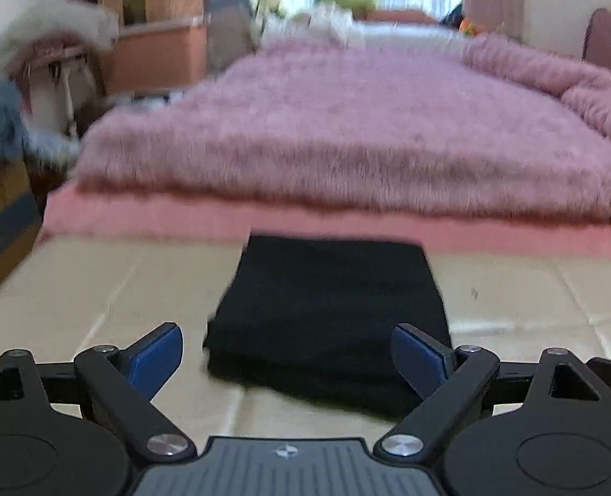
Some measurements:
| camera range to point <231, 391> | 36.1cm. |
| nearer item, point <306, 69> vs point <102, 303> | Point <102, 303>. |
| point <131, 411> distance from viewpoint | 6.9cm. |
| viewer distance to point <370, 189> | 58.3cm. |
| camera-to-point <354, 476> distance | 5.5cm. |
| point <430, 158> z distance from camera | 57.4cm. |
| Euclidean point <102, 303>–point <131, 411> | 45.4cm. |
| spatial distance point <354, 476> to point <306, 69> | 159.6cm. |
